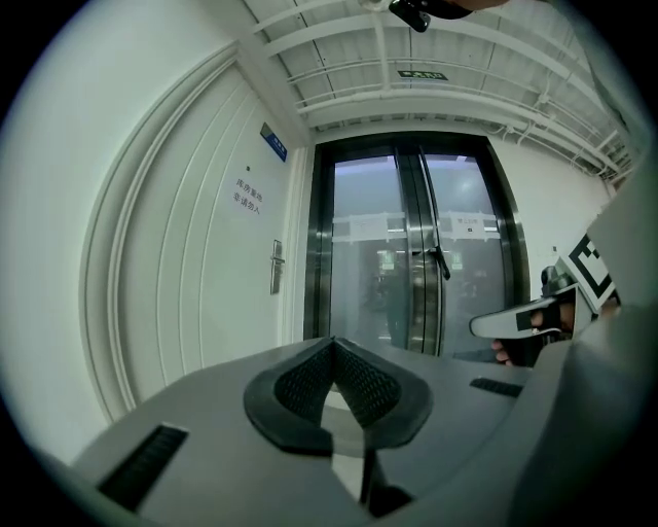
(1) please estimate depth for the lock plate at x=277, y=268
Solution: 37.3 in
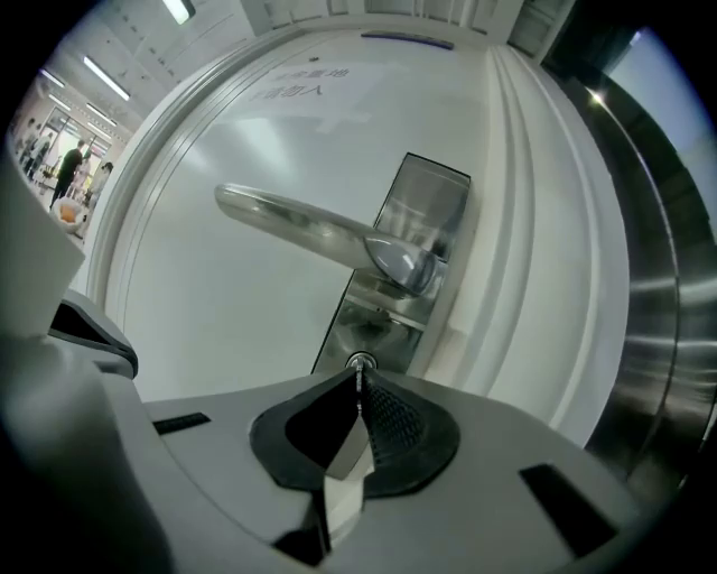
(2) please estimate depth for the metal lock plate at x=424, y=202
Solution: 5.2 in
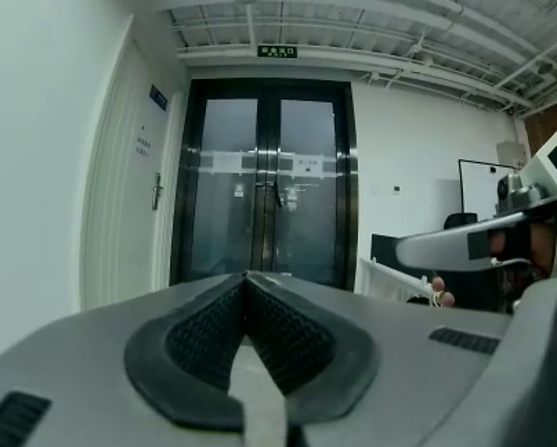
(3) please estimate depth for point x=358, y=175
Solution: 83.4 in
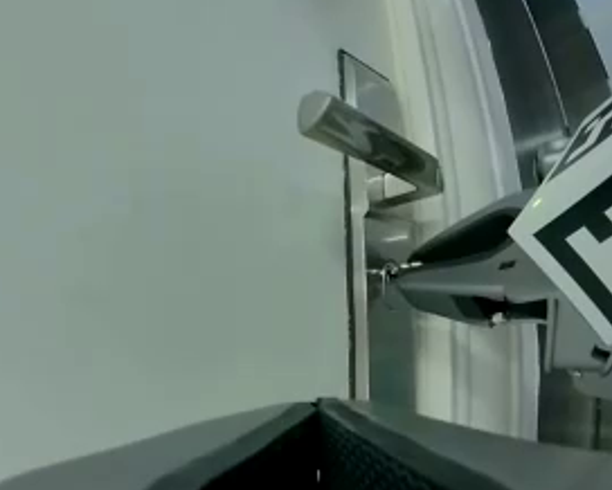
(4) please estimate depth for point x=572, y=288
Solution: 4.1 in
